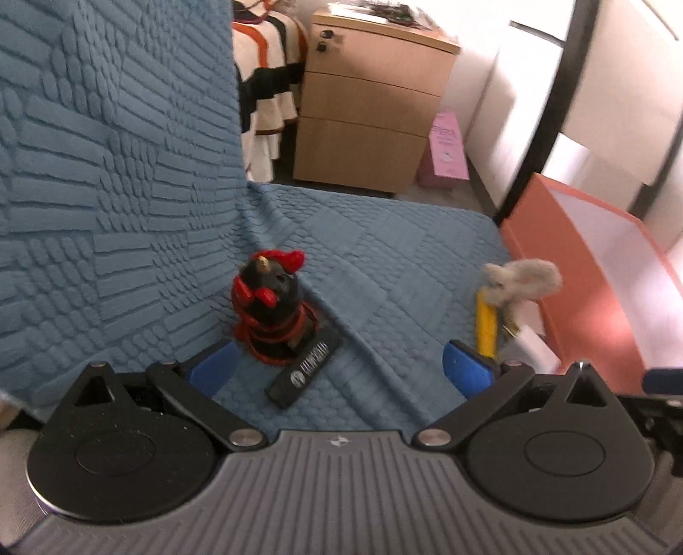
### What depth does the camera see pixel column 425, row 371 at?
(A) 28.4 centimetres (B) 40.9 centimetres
A

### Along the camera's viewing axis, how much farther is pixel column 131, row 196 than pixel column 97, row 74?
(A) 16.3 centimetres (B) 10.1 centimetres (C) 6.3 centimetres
C

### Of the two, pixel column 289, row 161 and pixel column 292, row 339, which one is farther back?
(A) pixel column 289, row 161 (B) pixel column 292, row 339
A

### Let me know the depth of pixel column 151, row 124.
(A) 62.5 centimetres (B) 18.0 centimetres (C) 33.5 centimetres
B

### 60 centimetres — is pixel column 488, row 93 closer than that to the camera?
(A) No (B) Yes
A

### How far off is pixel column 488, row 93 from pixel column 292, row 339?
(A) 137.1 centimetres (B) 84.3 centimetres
A

